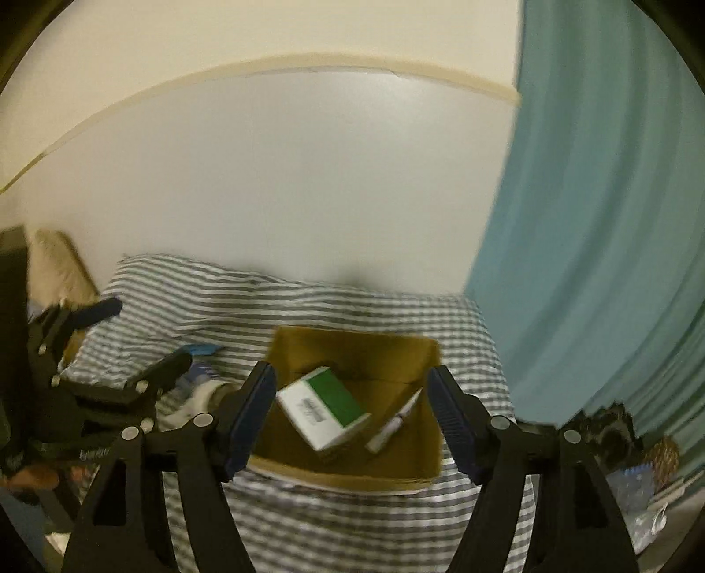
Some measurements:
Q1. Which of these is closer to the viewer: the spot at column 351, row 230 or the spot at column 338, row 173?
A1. spot at column 338, row 173

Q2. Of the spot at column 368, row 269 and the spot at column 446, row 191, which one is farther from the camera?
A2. spot at column 368, row 269

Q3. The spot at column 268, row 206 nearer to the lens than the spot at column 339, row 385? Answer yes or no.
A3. no

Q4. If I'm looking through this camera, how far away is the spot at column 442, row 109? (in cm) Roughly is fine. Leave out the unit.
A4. 33

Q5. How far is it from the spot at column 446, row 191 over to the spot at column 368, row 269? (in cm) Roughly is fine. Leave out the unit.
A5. 21

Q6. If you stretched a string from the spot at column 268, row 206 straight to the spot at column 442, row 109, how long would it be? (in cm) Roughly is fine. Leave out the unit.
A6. 34

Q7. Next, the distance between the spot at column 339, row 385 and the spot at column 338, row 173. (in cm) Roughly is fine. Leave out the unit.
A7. 33

